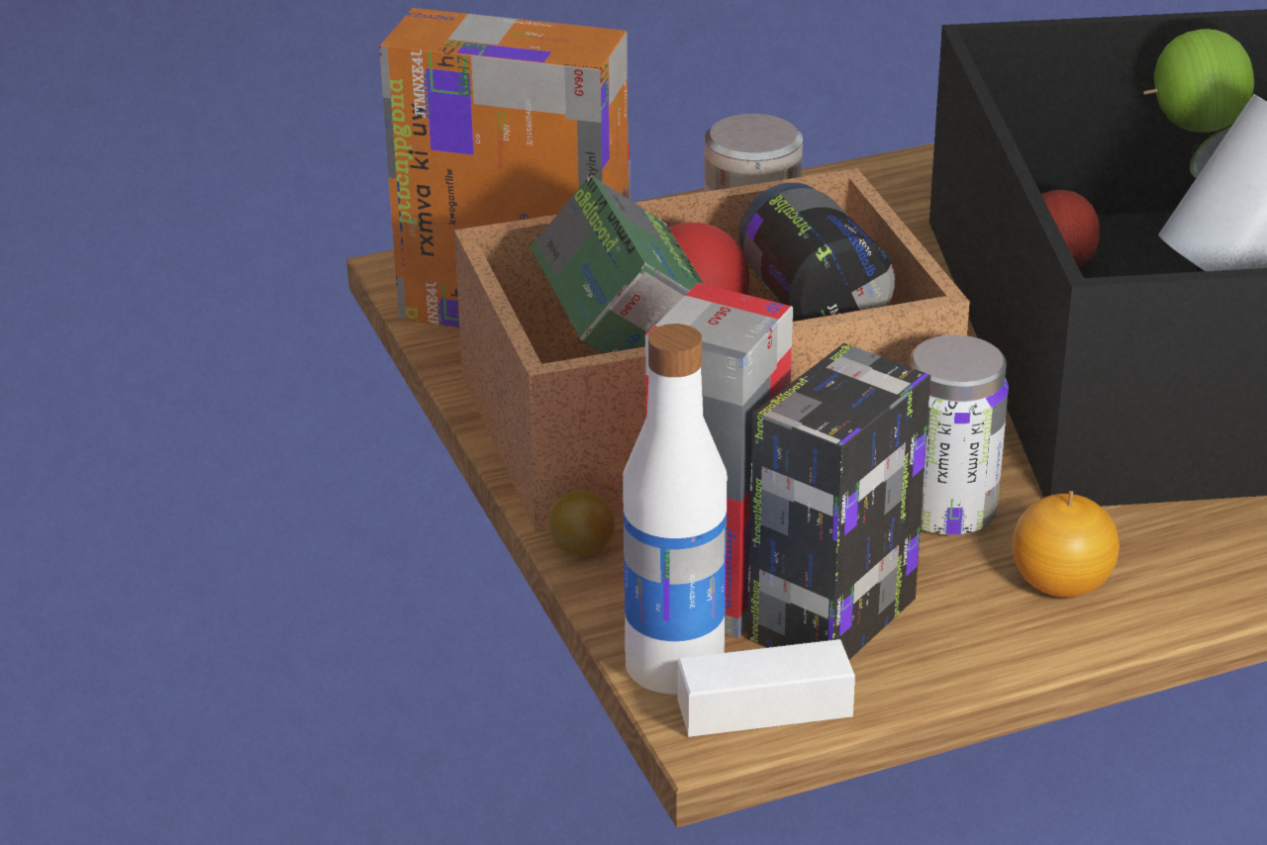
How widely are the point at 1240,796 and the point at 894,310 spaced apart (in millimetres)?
1263

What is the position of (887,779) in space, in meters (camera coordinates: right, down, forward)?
(0.280, 0.393, 2.682)

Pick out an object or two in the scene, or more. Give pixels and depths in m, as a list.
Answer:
- bottle (673, 520): 1.386 m
- block (765, 688): 1.411 m

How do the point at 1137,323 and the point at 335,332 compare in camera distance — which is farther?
the point at 335,332

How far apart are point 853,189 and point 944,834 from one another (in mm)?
1069

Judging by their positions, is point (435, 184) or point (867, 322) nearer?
point (867, 322)

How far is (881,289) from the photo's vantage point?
1.623 m

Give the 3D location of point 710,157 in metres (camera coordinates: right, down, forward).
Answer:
(0.058, -0.199, 1.827)

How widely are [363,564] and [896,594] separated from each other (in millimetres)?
1599

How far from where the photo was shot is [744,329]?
1.415m

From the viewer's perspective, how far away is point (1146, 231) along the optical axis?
1922 millimetres

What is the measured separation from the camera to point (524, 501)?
161.4cm

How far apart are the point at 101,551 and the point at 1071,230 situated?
160.6 cm

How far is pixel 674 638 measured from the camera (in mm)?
1432

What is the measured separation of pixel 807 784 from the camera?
1.421 m

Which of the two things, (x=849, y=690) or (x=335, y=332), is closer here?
(x=849, y=690)

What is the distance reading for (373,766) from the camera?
2707 mm

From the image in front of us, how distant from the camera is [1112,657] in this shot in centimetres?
148.1
